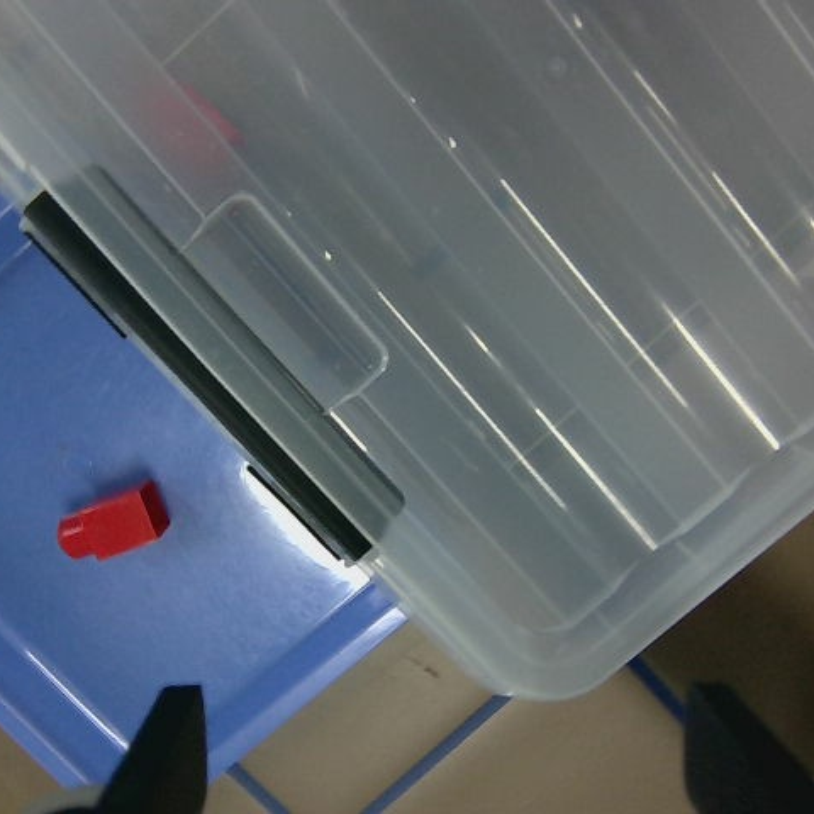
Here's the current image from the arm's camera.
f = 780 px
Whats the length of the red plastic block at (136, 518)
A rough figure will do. 2 in
